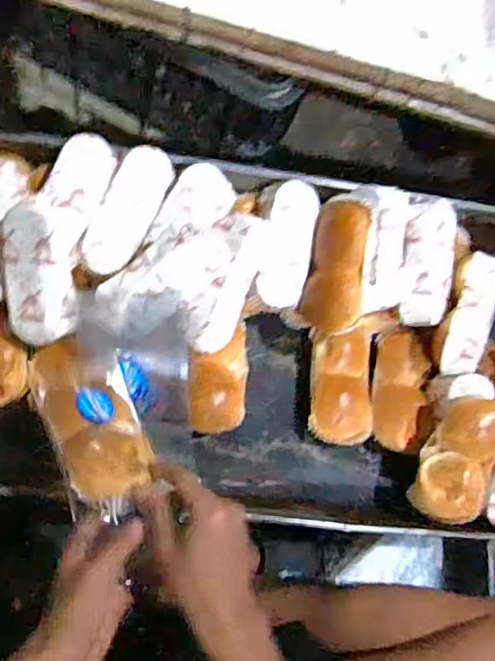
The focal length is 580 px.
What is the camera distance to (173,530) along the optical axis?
40.2 centimetres

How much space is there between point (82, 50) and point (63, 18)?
4.1 centimetres

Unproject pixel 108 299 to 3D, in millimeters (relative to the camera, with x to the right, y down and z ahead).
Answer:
(-145, -32, 582)

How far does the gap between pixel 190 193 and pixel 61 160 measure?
0.460 ft

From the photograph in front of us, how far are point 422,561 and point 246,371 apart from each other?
14.06 inches

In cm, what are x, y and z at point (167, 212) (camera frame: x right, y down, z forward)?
(-8.9, -12.6, 62.6)

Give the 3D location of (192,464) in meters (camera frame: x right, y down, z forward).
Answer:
(-0.065, 0.153, 0.645)

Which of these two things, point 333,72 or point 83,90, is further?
point 83,90

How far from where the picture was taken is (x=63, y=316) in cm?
57.1

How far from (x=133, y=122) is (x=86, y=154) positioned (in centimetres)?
21.3

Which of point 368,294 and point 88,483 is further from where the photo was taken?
point 368,294

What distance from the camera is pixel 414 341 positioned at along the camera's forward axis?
28.00 inches

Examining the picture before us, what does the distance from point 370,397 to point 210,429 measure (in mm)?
199

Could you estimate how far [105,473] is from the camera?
16.81 inches

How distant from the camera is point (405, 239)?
0.672 m

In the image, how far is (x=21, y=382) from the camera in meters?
0.598

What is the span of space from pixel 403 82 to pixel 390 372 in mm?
312

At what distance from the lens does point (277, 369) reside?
70.0 cm

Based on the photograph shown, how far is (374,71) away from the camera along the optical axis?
637mm

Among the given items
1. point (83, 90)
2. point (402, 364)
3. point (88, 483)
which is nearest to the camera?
point (88, 483)

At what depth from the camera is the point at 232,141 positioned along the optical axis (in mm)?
726

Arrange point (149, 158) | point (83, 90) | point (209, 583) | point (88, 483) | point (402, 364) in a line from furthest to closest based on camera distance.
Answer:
point (83, 90), point (402, 364), point (149, 158), point (88, 483), point (209, 583)

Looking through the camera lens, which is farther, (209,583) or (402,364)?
(402,364)
